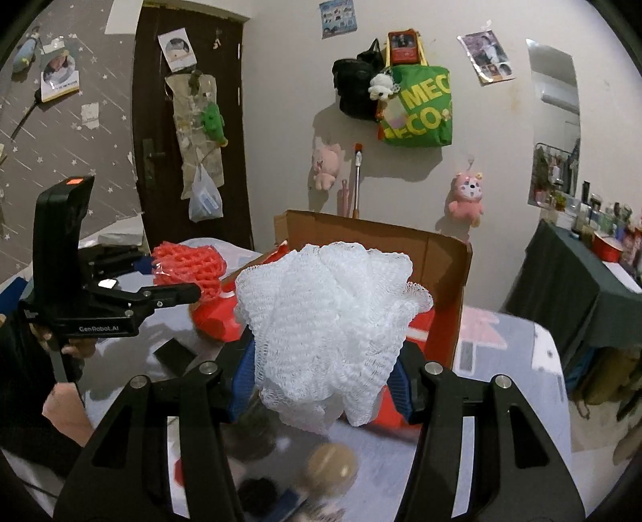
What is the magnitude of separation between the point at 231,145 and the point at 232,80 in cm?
47.0

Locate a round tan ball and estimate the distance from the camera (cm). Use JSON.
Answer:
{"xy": [331, 468], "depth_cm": 16.1}

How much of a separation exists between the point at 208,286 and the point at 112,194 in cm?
108.3

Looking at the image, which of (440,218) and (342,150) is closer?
(440,218)

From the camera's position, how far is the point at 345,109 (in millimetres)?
1031

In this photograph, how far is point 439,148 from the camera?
100.6 centimetres

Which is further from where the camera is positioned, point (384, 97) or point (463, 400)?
point (384, 97)

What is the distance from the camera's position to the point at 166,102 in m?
0.953

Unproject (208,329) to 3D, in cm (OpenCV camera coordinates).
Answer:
(-16.6, 11.0, 33.4)

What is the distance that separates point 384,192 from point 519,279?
891 millimetres

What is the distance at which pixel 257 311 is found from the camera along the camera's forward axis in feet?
0.316

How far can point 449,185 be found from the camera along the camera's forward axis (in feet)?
3.460

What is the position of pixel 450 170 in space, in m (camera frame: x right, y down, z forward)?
(0.630, -0.414, 1.023)

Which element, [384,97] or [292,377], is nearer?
[292,377]

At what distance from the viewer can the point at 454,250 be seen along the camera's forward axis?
1.134 feet

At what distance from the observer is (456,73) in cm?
79.1

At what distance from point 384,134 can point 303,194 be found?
0.674m

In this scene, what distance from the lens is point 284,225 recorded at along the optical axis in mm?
502
